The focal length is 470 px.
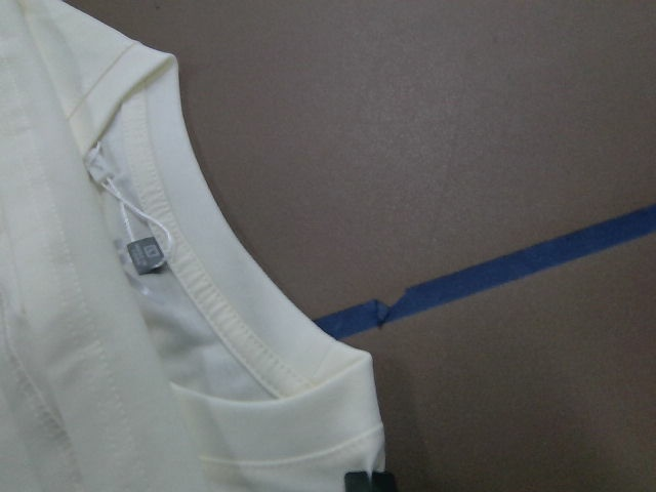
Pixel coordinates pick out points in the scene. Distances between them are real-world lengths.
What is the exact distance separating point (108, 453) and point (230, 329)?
5.6 centimetres

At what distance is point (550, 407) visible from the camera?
0.159 m

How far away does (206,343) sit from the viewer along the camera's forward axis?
17.5 cm

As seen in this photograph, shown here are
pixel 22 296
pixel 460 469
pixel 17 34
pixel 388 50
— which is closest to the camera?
pixel 460 469

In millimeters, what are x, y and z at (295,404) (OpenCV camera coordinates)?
(-12, 55, 163)

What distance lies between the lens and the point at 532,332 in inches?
6.62

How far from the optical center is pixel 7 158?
0.210 meters

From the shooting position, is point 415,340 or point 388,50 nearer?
point 415,340

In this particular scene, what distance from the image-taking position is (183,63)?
229 mm

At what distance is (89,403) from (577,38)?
24.5 centimetres

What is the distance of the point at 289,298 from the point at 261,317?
0.013 m

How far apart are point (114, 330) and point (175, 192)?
0.064m

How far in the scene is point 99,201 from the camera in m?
0.206

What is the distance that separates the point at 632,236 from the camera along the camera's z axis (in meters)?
0.176

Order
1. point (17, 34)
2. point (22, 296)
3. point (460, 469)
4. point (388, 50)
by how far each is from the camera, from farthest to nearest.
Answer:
1. point (17, 34)
2. point (388, 50)
3. point (22, 296)
4. point (460, 469)

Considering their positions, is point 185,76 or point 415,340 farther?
point 185,76

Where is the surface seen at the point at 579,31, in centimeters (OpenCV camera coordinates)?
(11.1, -9.5, 20.9)

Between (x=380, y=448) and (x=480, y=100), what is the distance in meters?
0.145

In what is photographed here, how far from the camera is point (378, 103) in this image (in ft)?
0.685

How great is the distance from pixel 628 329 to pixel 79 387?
192 millimetres

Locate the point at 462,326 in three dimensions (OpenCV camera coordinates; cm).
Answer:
(4.8, 3.0, 17.1)

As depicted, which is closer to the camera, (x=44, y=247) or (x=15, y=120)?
(x=44, y=247)

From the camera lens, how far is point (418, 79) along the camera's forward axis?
211 millimetres
